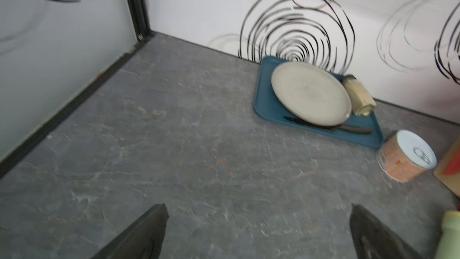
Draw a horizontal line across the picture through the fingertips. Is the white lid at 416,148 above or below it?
above
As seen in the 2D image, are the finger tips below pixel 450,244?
no
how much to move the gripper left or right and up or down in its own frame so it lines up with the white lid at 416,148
right 30.7cm, down 15.3cm
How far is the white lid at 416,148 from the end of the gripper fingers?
41.2cm
